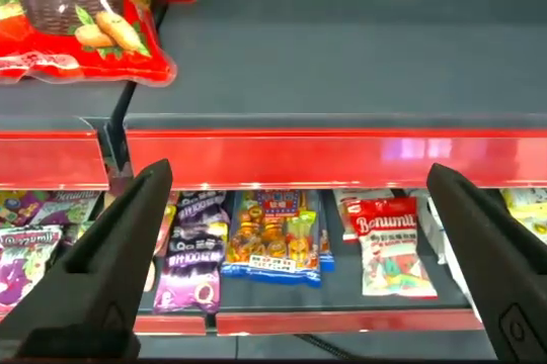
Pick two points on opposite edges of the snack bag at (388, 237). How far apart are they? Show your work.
Physical size ≈ 16.8 cm
Edges: (382, 199), (399, 295)
Apparent size = √((399 − 382)² + (295 − 199)²) = 97 px
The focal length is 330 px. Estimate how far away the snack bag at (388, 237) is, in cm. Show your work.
Distance = focal length × physical size / apparent size = 330 × 16.8 / 97 = 57.2 cm
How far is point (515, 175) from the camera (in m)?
0.219
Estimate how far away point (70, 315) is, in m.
0.065
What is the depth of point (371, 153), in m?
0.209
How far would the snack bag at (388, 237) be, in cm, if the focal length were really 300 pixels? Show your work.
Distance = focal length × physical size / apparent size = 300 × 16.8 / 97 = 52.0 cm
